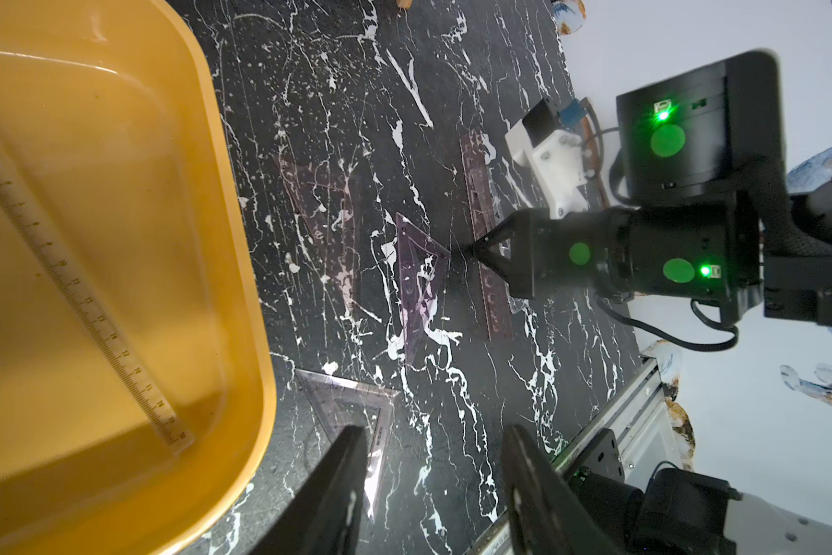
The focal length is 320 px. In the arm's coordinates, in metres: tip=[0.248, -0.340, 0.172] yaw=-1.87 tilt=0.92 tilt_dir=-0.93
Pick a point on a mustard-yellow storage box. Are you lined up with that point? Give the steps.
Mustard-yellow storage box: pixel (237, 258)
Where the gripper would land if lowered straight down: (292, 385)
Gap right in the image ~ -0.047 m
Gap up in the image ~ 0.064 m
Image right, in the arm's axes = (cos(yaw), sin(yaw)) = (cos(-1.87), sin(-1.87)) = (-0.295, -0.956)
Image up, in the arm's axes = (-sin(yaw), cos(yaw)) = (0.956, -0.295)
Move = gap right * image right + gap up * image up = -0.047 * (-0.295, -0.956) + 0.064 * (0.956, -0.295) = (0.075, 0.026) m
Goal = tip + move = (0.248, -0.340) + (0.075, 0.026) = (0.323, -0.314) m
Distance to move = sqrt(0.075**2 + 0.026**2) = 0.079 m
Lined up (within 0.02 m)? 0.079 >= 0.02, so no
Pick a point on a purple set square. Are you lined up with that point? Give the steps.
Purple set square: pixel (420, 283)
Where the gripper would land if lowered straight down: (292, 385)
Gap right in the image ~ 0.103 m
Gap up in the image ~ 0.076 m
Image right, in the arm's axes = (cos(yaw), sin(yaw)) = (cos(-1.87), sin(-1.87)) = (-0.295, -0.956)
Image up, in the arm's axes = (-sin(yaw), cos(yaw)) = (0.956, -0.295)
Move = gap right * image right + gap up * image up = 0.103 * (-0.295, -0.956) + 0.076 * (0.956, -0.295) = (0.042, -0.121) m
Goal = tip + move = (0.248, -0.340) + (0.042, -0.121) = (0.290, -0.461) m
Distance to move = sqrt(0.042**2 + (-0.121)**2) = 0.128 m
Lined up (within 0.02 m)? 0.128 >= 0.02, so no
